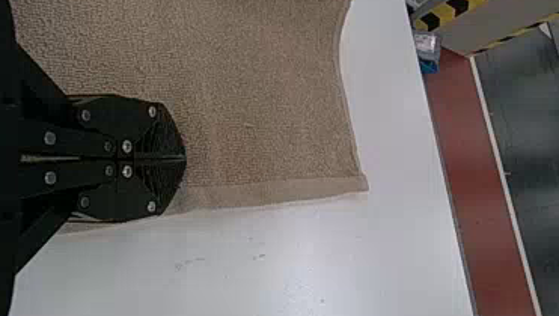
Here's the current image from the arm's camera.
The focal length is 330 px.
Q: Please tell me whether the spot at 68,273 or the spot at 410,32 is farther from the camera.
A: spot at 410,32
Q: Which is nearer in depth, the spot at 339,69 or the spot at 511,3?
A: spot at 339,69
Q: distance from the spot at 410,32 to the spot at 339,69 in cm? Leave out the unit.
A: 18.0
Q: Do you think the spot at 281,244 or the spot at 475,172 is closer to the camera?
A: spot at 281,244
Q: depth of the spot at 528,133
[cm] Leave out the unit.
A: 315.4
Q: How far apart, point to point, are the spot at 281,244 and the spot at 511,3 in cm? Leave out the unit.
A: 246.6
